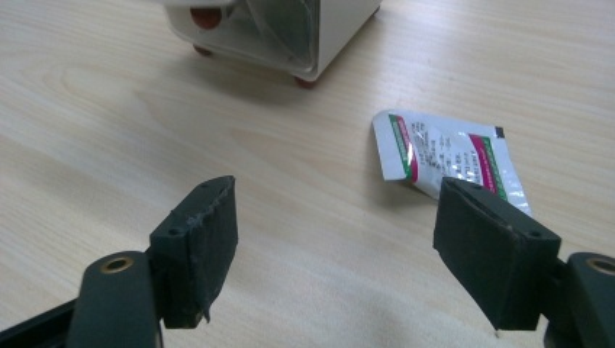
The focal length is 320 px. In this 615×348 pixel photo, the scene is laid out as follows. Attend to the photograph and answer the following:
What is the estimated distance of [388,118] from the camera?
0.187 meters

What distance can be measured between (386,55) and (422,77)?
1.43 inches

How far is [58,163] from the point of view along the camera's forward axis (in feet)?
0.603

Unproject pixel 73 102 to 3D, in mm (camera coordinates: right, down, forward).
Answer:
(-162, -50, 217)

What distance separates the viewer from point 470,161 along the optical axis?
0.171m

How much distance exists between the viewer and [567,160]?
0.602 ft

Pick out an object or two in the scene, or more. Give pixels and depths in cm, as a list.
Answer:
- sachet (446, 155): 17.2 cm

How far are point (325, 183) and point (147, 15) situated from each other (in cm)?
25.0

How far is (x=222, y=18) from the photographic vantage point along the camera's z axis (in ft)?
0.606

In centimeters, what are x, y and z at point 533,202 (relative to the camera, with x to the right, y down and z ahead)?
(12.0, 1.5, 16.6)

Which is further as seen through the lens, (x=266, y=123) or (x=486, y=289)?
(x=266, y=123)

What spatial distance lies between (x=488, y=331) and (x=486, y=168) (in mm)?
83

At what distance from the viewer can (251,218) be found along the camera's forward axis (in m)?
0.161

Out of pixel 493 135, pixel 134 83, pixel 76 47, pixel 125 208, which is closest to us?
pixel 125 208

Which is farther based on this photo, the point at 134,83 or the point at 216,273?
the point at 134,83

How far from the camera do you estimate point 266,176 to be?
0.177 m

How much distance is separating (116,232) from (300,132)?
0.114 m

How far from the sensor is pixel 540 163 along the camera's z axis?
0.182 m
